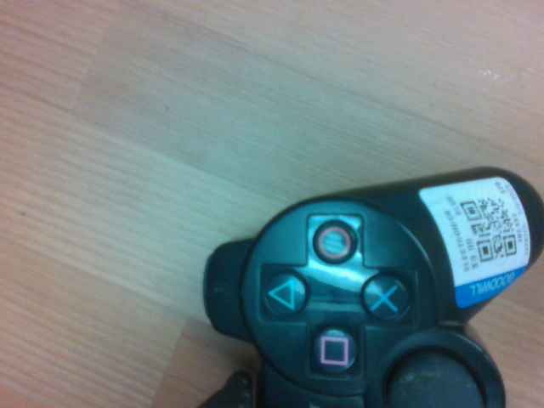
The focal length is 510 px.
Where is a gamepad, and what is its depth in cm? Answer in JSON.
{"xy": [366, 298], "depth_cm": 11.8}
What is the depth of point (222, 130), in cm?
16.7
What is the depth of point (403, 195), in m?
0.126
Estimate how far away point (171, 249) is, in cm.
16.6
